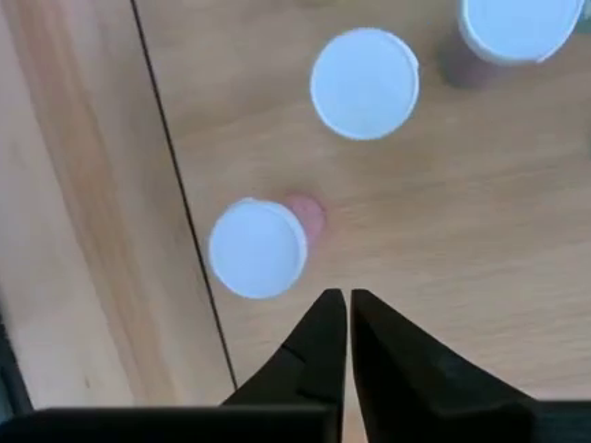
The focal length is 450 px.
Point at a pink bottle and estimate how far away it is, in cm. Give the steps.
Pixel: (261, 248)
Edges: (235, 293), (283, 201)
Size in the image = sqrt((283 - 235)^2 + (293 - 201)^2) = 104 px
Physical size ≈ 2.9 cm
Depth = focal length * physical size / size in the image = 450 * 2.9 / 104 = 12.5 cm
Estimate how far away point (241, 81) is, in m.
0.172
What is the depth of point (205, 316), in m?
0.243
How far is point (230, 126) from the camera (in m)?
0.176
